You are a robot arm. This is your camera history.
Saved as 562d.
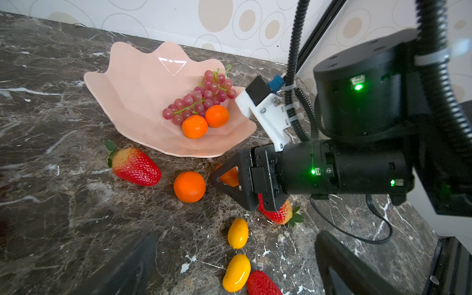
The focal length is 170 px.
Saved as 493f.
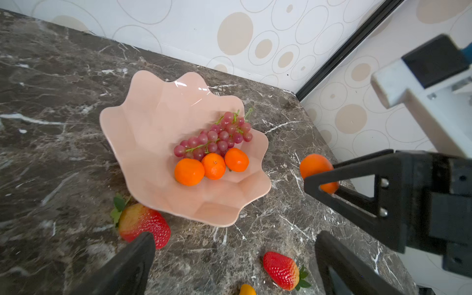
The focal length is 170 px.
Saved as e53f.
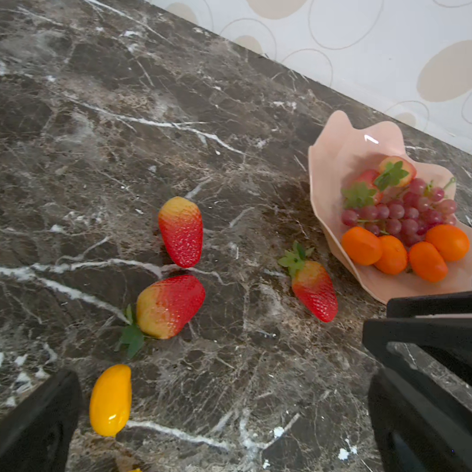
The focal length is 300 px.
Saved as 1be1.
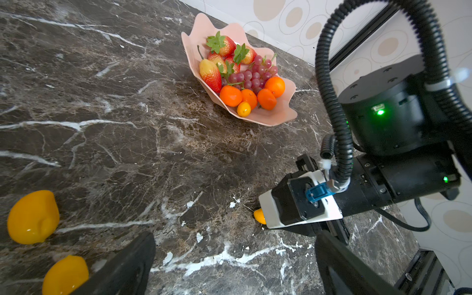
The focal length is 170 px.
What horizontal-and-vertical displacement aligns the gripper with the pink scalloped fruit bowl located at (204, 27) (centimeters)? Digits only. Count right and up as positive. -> [-5.2, +13.7]
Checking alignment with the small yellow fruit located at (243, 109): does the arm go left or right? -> right
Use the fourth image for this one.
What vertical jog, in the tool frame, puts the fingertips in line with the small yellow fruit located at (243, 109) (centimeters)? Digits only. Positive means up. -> +1.1
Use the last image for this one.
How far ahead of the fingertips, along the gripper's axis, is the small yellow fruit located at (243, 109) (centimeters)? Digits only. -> 23.5
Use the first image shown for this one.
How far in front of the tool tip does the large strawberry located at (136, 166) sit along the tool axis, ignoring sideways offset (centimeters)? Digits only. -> 11.5
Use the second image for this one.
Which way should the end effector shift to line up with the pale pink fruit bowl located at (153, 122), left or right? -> left
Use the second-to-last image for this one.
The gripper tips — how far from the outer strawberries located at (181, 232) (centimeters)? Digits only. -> 17.2
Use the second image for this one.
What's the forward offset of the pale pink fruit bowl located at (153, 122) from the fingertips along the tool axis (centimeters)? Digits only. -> 19.5
